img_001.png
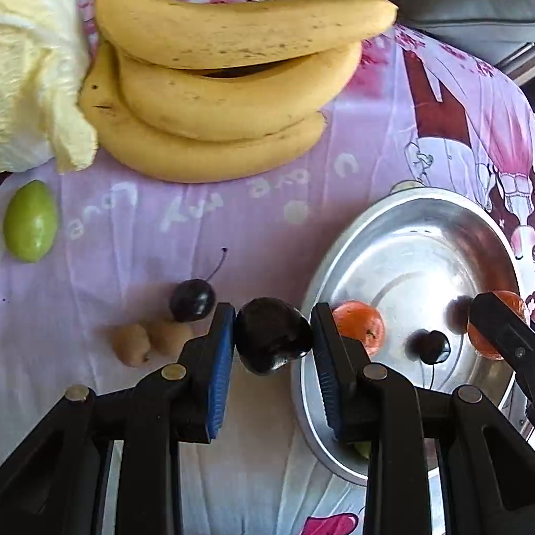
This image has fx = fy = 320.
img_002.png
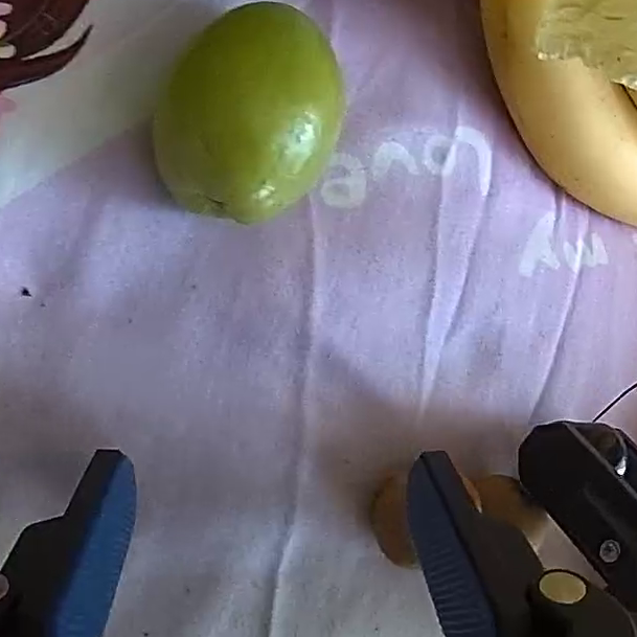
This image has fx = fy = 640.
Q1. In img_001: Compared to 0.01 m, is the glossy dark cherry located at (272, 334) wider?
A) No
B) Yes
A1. B

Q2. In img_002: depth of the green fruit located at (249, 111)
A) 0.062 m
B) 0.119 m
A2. B

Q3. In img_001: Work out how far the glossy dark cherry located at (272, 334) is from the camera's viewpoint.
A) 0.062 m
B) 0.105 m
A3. B

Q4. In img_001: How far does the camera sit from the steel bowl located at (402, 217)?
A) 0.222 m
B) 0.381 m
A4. A

